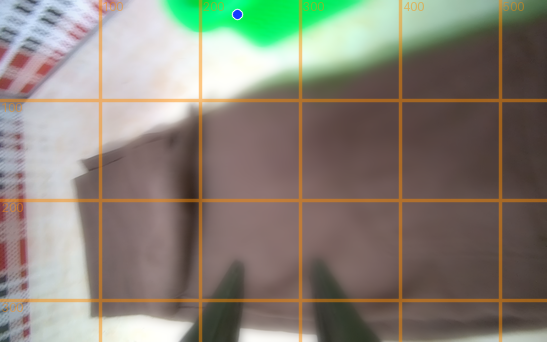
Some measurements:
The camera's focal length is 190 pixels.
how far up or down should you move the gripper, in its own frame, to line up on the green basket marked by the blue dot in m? 0.120 m up.
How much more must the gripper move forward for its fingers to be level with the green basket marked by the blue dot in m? 0.111 m.
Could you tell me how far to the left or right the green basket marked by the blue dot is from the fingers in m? 0.029 m to the left.
